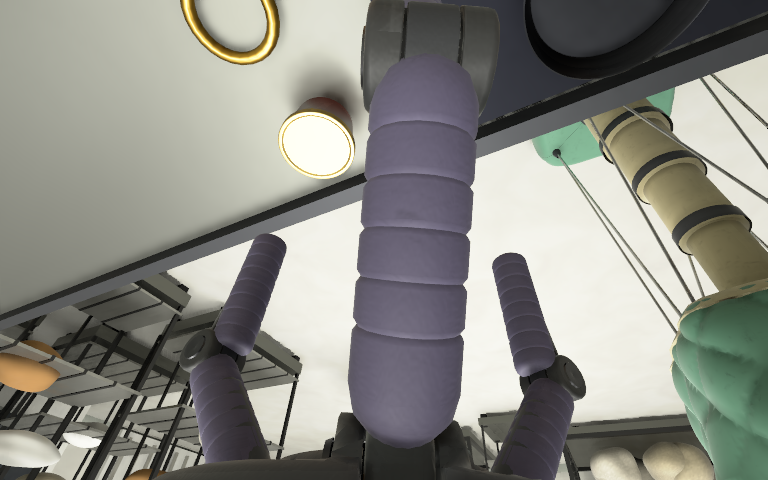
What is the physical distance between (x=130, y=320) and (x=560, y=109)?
283.3 centimetres

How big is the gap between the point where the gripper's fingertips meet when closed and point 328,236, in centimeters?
190.3

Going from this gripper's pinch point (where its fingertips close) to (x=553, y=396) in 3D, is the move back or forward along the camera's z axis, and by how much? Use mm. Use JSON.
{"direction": "back", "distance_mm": 24}

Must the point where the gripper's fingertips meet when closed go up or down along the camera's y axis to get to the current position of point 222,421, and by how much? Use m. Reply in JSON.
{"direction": "down", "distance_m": 0.061}

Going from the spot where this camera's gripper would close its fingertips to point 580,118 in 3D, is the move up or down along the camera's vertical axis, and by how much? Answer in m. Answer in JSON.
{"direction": "up", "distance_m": 0.146}

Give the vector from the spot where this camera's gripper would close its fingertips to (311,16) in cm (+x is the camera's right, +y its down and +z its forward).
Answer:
(-9.2, -25.4, 29.9)

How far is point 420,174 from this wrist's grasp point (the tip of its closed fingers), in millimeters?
91

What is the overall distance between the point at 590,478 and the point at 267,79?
651.0cm

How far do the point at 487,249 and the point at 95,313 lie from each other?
100.67 inches

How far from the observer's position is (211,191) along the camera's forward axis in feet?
2.086

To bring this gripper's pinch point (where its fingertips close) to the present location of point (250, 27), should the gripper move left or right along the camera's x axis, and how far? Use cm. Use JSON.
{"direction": "left", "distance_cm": 17.0}

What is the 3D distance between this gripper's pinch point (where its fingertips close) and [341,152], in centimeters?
38.0

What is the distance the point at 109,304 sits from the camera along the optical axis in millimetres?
2267

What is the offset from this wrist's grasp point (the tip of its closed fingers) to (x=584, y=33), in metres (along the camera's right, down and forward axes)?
(0.220, -0.215, 0.268)

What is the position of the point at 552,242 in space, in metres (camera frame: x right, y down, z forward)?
(0.921, 0.014, 1.948)

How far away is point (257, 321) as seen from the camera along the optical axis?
122 millimetres

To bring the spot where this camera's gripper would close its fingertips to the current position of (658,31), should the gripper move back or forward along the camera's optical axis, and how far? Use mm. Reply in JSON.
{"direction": "forward", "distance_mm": 253}

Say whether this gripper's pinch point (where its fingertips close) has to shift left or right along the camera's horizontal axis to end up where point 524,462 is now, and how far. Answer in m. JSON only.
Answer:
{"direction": "right", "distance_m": 0.030}

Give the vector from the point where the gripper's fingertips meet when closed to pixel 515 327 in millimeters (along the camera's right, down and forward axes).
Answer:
(42, 46, -5)

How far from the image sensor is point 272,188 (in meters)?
0.624
